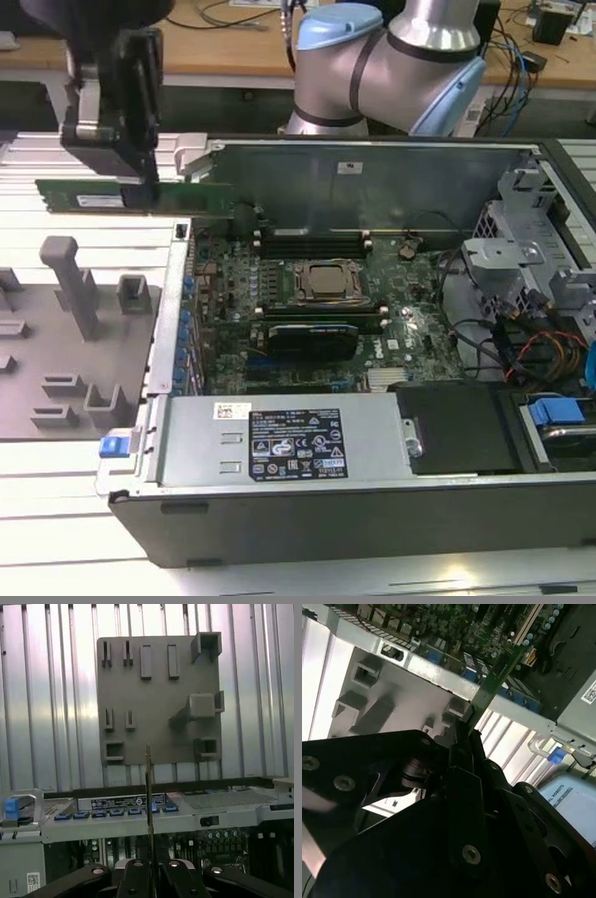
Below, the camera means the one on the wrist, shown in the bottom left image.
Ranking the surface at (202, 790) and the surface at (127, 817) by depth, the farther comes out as the surface at (202, 790).
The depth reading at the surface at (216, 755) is 15.1 inches.
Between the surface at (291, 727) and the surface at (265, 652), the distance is 5.6 inches.
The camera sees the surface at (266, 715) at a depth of 17.2 inches.
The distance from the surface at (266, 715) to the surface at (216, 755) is 5.3 inches.
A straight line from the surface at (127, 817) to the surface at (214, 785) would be 8.0 inches long.
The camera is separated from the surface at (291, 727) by 17.3 inches.
